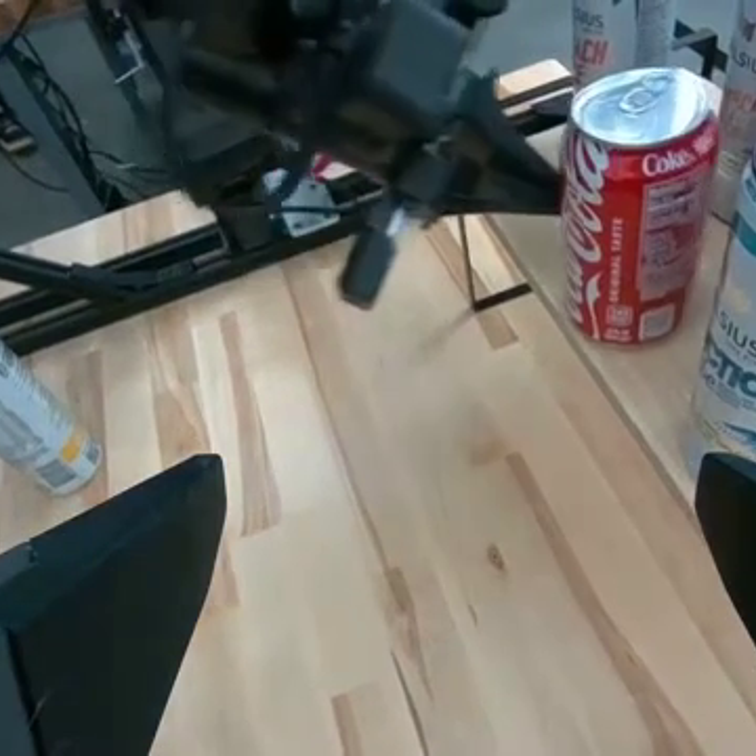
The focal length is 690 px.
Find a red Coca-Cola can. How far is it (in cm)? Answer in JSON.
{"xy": [643, 211], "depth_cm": 28.4}
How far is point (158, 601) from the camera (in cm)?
8.3
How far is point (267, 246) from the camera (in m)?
0.674
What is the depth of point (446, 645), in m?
0.421
